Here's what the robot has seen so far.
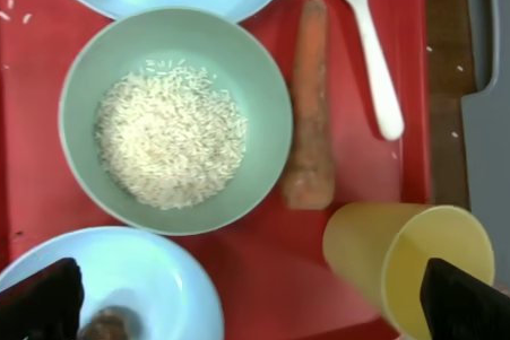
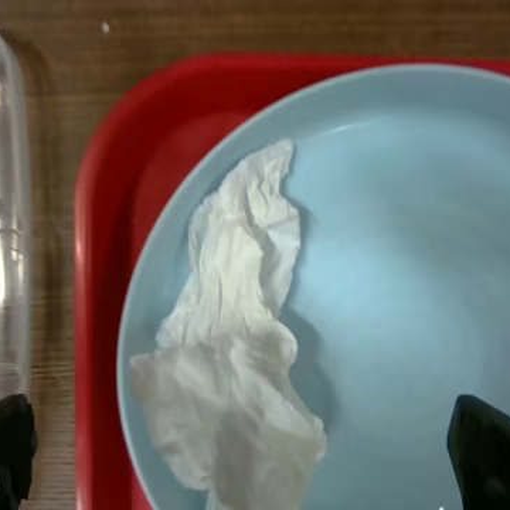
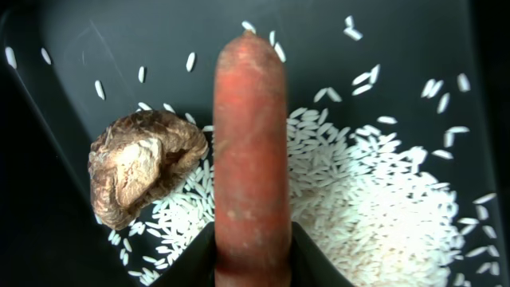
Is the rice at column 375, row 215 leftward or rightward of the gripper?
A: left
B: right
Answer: B
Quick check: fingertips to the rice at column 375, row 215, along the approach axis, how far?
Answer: 0.5 in.
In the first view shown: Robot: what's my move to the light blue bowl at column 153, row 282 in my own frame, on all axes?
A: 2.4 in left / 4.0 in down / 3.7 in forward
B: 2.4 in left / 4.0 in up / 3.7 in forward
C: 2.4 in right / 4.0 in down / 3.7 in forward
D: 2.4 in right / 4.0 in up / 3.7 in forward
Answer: A
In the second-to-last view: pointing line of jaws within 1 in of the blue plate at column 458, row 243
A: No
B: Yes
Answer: A
